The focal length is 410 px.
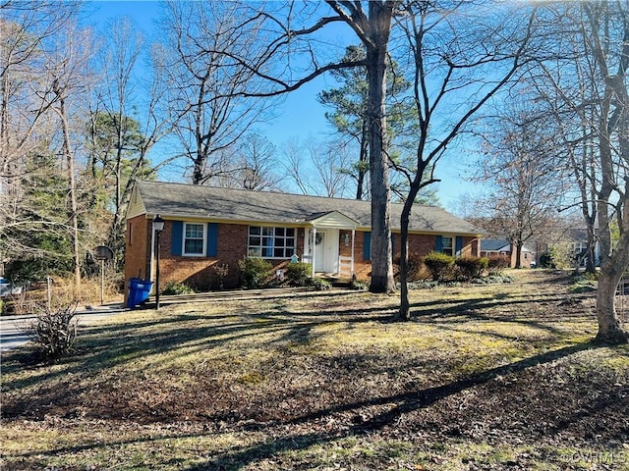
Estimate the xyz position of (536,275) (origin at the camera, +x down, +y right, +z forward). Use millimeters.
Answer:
(2080, 11580, 21281)

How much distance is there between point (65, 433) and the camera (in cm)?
412

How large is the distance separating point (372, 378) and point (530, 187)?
548cm

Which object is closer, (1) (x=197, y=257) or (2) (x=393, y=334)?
(2) (x=393, y=334)

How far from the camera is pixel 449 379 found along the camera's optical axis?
203 inches

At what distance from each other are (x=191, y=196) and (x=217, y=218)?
7.31 feet

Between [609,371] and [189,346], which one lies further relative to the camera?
[189,346]

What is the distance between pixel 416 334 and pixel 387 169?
7737 mm

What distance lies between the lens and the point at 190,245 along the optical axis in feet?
51.3

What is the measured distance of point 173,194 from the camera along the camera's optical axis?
17.0 m

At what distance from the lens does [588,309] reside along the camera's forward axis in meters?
9.23

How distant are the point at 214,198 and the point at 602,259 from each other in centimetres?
1436

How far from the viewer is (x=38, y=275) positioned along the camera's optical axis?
59.8 ft

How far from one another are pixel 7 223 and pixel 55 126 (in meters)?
5.69

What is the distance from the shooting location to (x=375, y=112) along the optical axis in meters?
12.5

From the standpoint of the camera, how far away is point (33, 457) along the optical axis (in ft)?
11.4

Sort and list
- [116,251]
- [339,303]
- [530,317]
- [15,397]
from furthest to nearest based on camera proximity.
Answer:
1. [116,251]
2. [339,303]
3. [530,317]
4. [15,397]

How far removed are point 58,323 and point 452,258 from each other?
16.1m

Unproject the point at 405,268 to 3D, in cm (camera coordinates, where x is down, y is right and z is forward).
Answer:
(66, 183, 819)

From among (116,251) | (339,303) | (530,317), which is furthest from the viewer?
(116,251)

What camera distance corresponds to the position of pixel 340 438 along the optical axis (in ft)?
12.7

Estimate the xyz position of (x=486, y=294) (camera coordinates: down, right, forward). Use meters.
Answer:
(1.87, 5.39, 12.79)

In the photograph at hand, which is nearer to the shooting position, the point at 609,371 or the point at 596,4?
the point at 609,371
